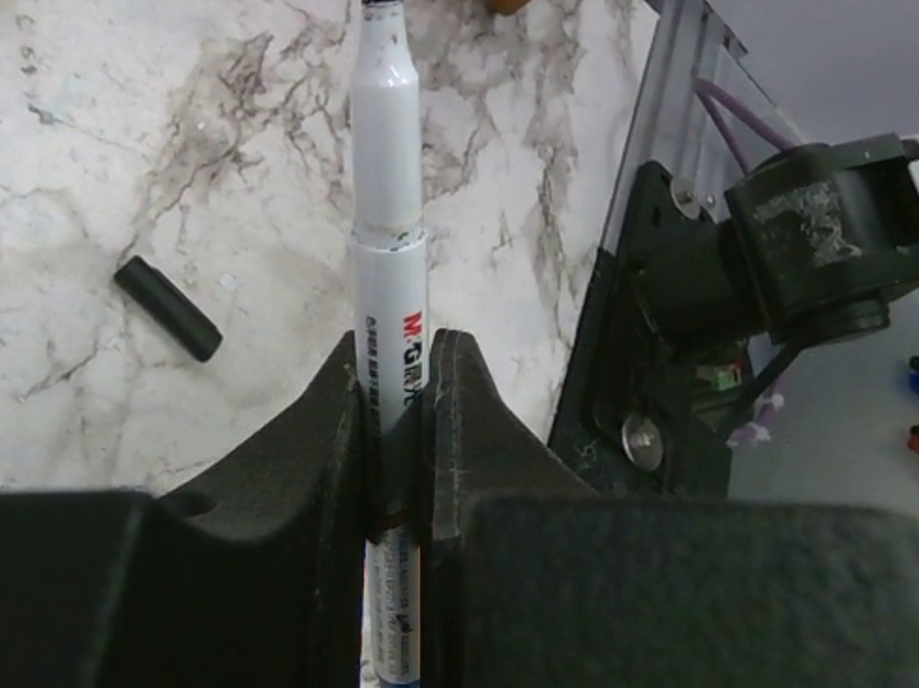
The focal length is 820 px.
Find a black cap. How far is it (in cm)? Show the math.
Location: (167, 308)
Edges: (124, 263), (214, 350)
Span in pixels = sqrt((214 - 124)^2 + (350 - 263)^2) = 125 px
Actual span: about 4.1 cm
Depth = focal length * actual span / span in pixels = 820 * 4.1 / 125 = 26.9 cm
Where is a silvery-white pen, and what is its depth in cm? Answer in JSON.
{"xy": [389, 147], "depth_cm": 9.2}
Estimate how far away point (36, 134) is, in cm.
26.9
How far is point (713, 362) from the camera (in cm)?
46.7
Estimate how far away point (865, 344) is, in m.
0.635
